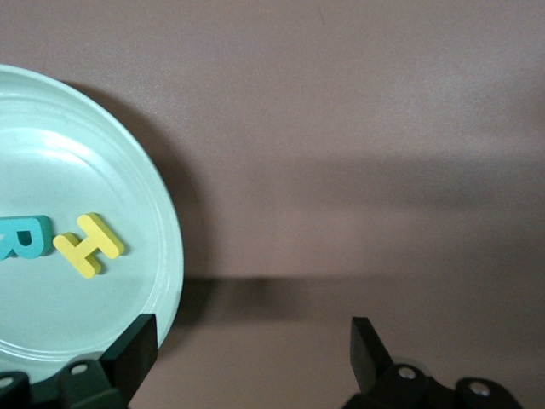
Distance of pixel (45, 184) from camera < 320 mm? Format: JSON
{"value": true}
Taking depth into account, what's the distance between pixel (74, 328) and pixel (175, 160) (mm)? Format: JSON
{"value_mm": 130}
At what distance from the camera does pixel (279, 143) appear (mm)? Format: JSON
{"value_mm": 194}
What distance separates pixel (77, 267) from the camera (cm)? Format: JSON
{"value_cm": 20}
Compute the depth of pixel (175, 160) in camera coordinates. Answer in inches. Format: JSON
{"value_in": 8}
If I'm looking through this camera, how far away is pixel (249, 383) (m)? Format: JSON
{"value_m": 0.23}
